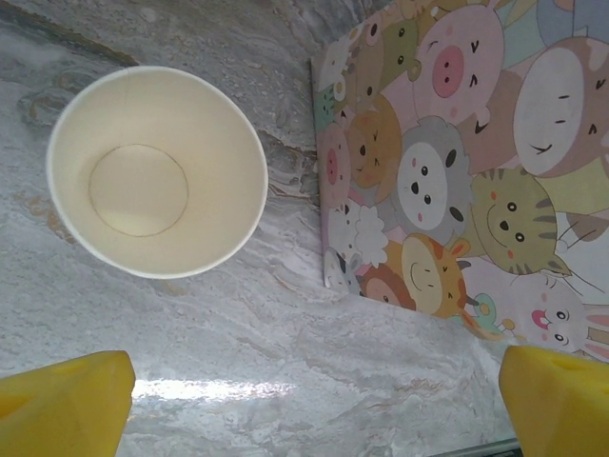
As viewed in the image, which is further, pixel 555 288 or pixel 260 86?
pixel 260 86

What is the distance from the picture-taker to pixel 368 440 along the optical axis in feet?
1.250

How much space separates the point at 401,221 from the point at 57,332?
23.8cm

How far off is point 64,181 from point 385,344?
0.329m

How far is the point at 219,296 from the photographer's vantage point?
0.980 feet

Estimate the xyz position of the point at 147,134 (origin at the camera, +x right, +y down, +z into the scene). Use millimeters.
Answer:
(-100, -58, 228)

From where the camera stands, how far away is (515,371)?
0.284ft

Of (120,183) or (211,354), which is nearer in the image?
(120,183)

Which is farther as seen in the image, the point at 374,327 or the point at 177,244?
the point at 374,327

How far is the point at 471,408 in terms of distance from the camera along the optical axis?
0.465m

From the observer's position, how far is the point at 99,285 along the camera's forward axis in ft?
0.838

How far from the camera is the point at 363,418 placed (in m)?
0.377

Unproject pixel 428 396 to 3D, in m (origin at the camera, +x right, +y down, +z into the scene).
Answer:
(0.137, 0.192, 0.424)

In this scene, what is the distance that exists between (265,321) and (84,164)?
18.5 centimetres

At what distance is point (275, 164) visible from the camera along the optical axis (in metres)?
0.321

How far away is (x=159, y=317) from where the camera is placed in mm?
276

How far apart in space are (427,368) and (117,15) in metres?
0.440
